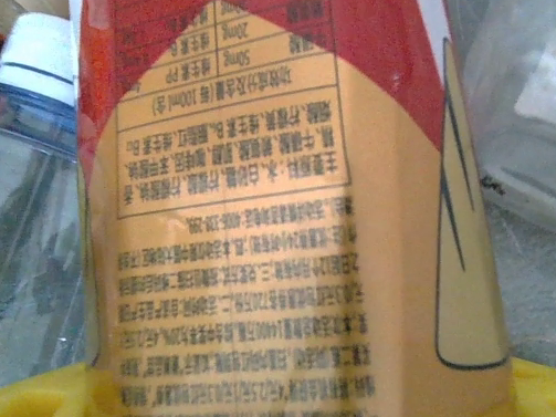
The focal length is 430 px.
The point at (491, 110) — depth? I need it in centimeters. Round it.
Approximately 11 cm.
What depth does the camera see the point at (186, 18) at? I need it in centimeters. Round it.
Looks like 6 cm.
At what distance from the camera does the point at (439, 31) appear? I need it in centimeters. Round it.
The point at (439, 31) sits about 6 cm away.
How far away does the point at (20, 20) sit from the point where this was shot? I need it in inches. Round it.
Looks like 4 in.
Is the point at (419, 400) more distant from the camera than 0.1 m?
no
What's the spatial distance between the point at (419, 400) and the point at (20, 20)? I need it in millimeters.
Estimated: 112 mm.
